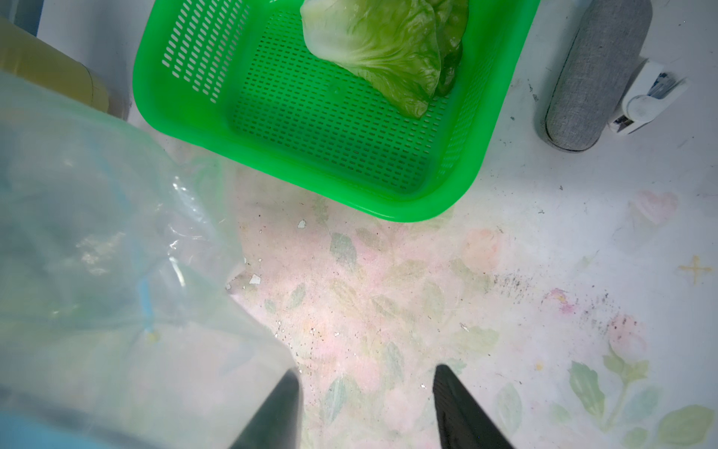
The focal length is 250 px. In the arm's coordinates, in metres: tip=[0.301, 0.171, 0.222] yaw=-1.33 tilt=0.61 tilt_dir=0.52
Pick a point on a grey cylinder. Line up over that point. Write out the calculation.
Grey cylinder: at (594, 73)
Spot straight below the gripper: (397, 300)
Offset right in the image ≈ 0.197 m
Offset up in the image ≈ 0.215 m
Image right, in the arm's axes = (cos(yaw), sin(yaw)) = (cos(-1.33), sin(-1.33)) = (0.238, -0.971)
Image up, in the arm's axes = (-sin(yaw), cos(yaw)) = (0.971, 0.238)
Move = offset right × image right + offset up × image up = 0.197 × (0.238, -0.971) + 0.215 × (0.971, 0.238) = (0.256, -0.140) m
New position = tip + move = (0.301, 0.171) + (0.256, -0.140) = (0.557, 0.031) m
Length of the move = √(0.256² + (-0.140)²) = 0.292 m
Lined up to begin with (within 0.02 m)? 0.292 ≥ 0.02, so no
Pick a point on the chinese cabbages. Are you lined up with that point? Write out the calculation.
Chinese cabbages: at (383, 47)
Spot straight below the gripper: (397, 300)
Offset right in the image ≈ -0.006 m
Offset up in the image ≈ 0.236 m
Image right, in the arm's axes = (cos(yaw), sin(yaw)) = (cos(-1.33), sin(-1.33)) = (0.238, -0.971)
Image up, in the arm's axes = (-sin(yaw), cos(yaw)) = (0.971, 0.238)
Move = offset right × image right + offset up × image up = -0.006 × (0.238, -0.971) + 0.236 × (0.971, 0.238) = (0.228, 0.062) m
New position = tip + move = (0.301, 0.171) + (0.228, 0.062) = (0.529, 0.233) m
Length of the move = √(0.228² + 0.062²) = 0.236 m
Lined up (within 0.02 m)? 0.236 ≥ 0.02, so no
